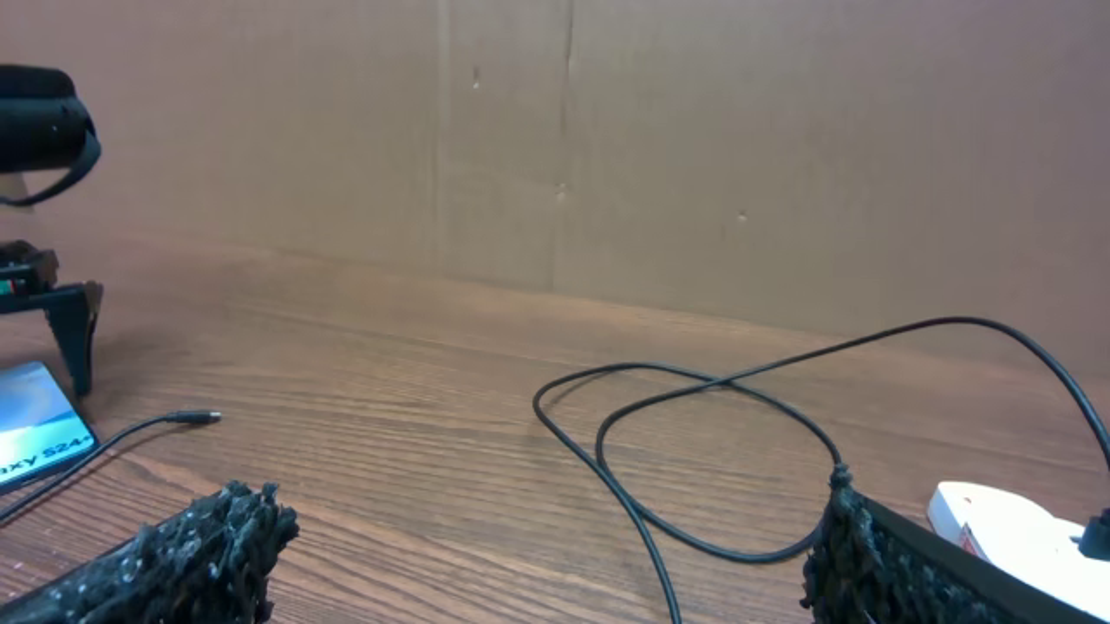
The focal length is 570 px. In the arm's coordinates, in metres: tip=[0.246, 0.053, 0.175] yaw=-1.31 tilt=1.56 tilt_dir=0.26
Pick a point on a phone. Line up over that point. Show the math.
Phone: at (35, 432)
Where the gripper would land: below the image
Offset right in the image ≈ -0.337 m
Offset up in the image ≈ 0.230 m
Image right, in the arm's axes = (cos(yaw), sin(yaw)) = (cos(-1.31), sin(-1.31)) = (0.258, -0.966)
Image up, in the arm's axes = (-sin(yaw), cos(yaw)) = (0.966, 0.258)
Move = offset right * image right + offset up * image up = -0.337 * (0.258, -0.966) + 0.230 * (0.966, 0.258) = (0.135, 0.385) m
Goal = tip + move = (0.246, 0.053) + (0.135, 0.385) = (0.381, 0.438) m
Distance to move = sqrt(0.135^2 + 0.385^2) = 0.408 m
Lined up before moving (within 0.02 m)? 0.408 >= 0.02, so no
